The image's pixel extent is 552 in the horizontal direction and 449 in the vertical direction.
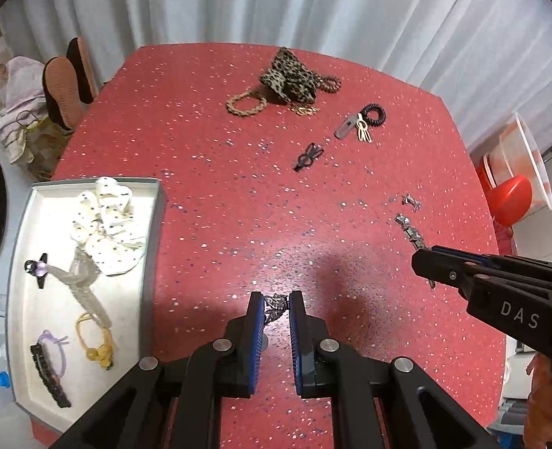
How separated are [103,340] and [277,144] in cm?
31.1

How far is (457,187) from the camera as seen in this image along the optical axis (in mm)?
346

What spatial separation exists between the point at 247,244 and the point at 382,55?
0.70m

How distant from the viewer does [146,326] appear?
184mm

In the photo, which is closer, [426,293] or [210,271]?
[210,271]

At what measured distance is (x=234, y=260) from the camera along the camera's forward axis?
239 mm

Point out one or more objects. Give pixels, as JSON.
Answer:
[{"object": "tray", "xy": [21, 243]}, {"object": "small sparkly clip", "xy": [276, 304]}]

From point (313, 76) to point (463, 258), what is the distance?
34.3 centimetres

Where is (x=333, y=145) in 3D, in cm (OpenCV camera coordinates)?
(8.1, -11.2, 31.9)

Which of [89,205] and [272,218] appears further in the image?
[272,218]

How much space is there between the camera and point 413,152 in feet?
1.15

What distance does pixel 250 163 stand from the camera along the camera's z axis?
286 millimetres

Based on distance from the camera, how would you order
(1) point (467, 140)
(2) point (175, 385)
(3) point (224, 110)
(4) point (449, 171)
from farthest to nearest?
(1) point (467, 140) → (4) point (449, 171) → (3) point (224, 110) → (2) point (175, 385)

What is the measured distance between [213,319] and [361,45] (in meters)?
0.80

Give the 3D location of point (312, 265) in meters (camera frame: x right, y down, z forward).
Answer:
(0.038, 0.043, 0.249)

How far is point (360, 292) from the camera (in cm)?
24.6

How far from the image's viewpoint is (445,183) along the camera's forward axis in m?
0.34

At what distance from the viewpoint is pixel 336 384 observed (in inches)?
2.43
